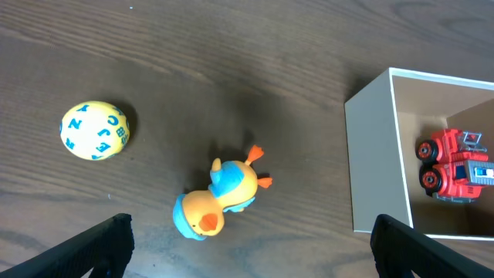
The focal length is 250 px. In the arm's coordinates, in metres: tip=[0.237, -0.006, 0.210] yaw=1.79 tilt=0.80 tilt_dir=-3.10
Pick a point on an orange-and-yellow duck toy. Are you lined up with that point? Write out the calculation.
Orange-and-yellow duck toy: at (201, 205)
Spot straight below the gripper: (217, 225)
Gap right in the image ≈ -0.017 m
Gap up in the image ≈ 0.019 m
Image right, in the arm's axes = (cos(yaw), sin(yaw)) = (cos(1.79), sin(1.79)) = (-0.217, 0.976)
Image up, in the arm's axes = (-sin(yaw), cos(yaw)) = (-0.976, -0.217)
Move = gap right × image right + gap up × image up = -0.017 × (-0.217, 0.976) + 0.019 × (-0.976, -0.217) = (-0.015, -0.021) m
Target = tip + move = (0.237, -0.006) + (-0.015, -0.021) = (0.222, -0.027) m
Length of the move = √((-0.015)² + (-0.021)²) = 0.026 m
Lined up (within 0.02 m)? 0.026 ≥ 0.02, so no
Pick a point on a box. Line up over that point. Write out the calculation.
Box: at (412, 103)
Spot straight below the gripper: (217, 225)
Gap right in the image ≈ 0.277 m
Gap up in the image ≈ 0.171 m
Image right, in the arm's axes = (cos(yaw), sin(yaw)) = (cos(1.79), sin(1.79)) = (-0.217, 0.976)
Image up, in the arm's axes = (-sin(yaw), cos(yaw)) = (-0.976, -0.217)
Move = gap right × image right + gap up × image up = 0.277 × (-0.217, 0.976) + 0.171 × (-0.976, -0.217) = (-0.227, 0.233) m
Target = tip + move = (0.237, -0.006) + (-0.227, 0.233) = (0.010, 0.227) m
Length of the move = √((-0.227)² + 0.233²) = 0.325 m
Lined up before the move (within 0.02 m)? 0.325 ≥ 0.02, so no
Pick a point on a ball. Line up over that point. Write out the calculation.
Ball: at (95, 133)
Spot straight below the gripper: (217, 225)
Gap right in the image ≈ -0.128 m
Gap up in the image ≈ 0.086 m
Image right, in the arm's axes = (cos(yaw), sin(yaw)) = (cos(1.79), sin(1.79)) = (-0.217, 0.976)
Image up, in the arm's axes = (-sin(yaw), cos(yaw)) = (-0.976, -0.217)
Move = gap right × image right + gap up × image up = -0.128 × (-0.217, 0.976) + 0.086 × (-0.976, -0.217) = (-0.056, -0.144) m
Target = tip + move = (0.237, -0.006) + (-0.056, -0.144) = (0.181, -0.150) m
Length of the move = √((-0.056)² + (-0.144)²) = 0.155 m
Lined up before the move (within 0.02 m)? 0.155 ≥ 0.02, so no
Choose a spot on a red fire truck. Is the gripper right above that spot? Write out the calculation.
Red fire truck: at (457, 171)
Spot straight below the gripper: (217, 225)
Gap right in the image ≈ 0.306 m
Gap up in the image ≈ 0.069 m
Image right, in the arm's axes = (cos(yaw), sin(yaw)) = (cos(1.79), sin(1.79)) = (-0.217, 0.976)
Image up, in the arm's axes = (-sin(yaw), cos(yaw)) = (-0.976, -0.217)
Move = gap right × image right + gap up × image up = 0.306 × (-0.217, 0.976) + 0.069 × (-0.976, -0.217) = (-0.134, 0.284) m
Target = tip + move = (0.237, -0.006) + (-0.134, 0.284) = (0.103, 0.278) m
Length of the move = √((-0.134)² + 0.284²) = 0.314 m
Lined up (within 0.02 m)? 0.314 ≥ 0.02, so no
